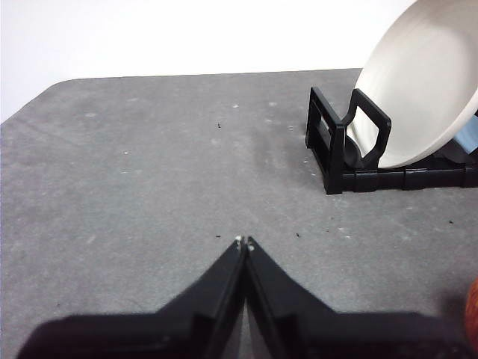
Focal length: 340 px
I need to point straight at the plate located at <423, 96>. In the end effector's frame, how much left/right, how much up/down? The gripper should go 19.2 cm to the right and 2.7 cm up.
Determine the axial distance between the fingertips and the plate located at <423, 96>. 26.0 cm along the approach axis.
